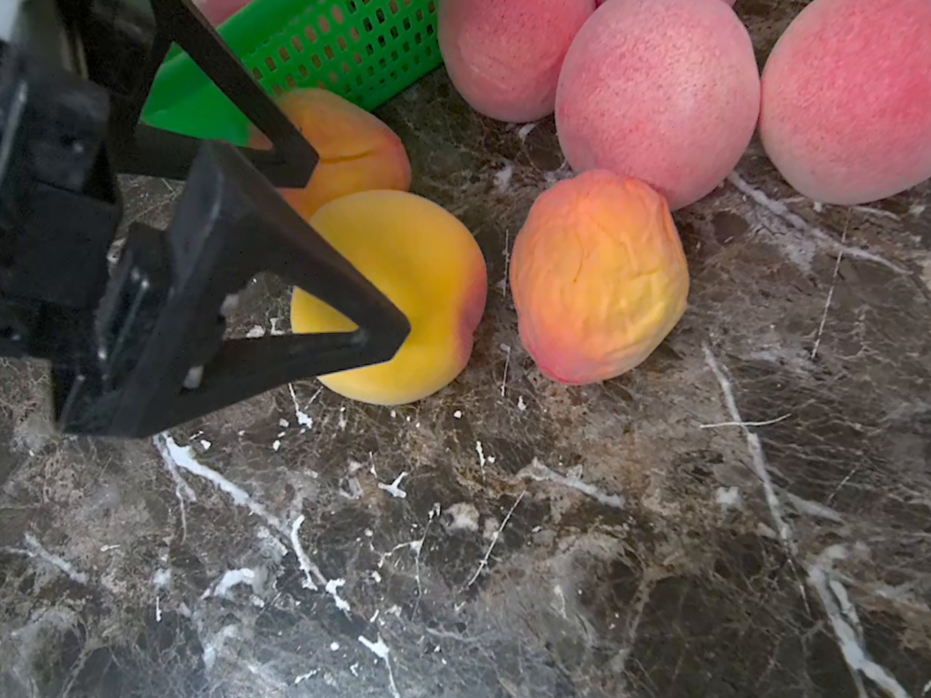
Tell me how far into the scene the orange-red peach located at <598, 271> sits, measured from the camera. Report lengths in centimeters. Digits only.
20.7

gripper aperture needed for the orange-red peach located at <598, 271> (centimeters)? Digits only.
6.3

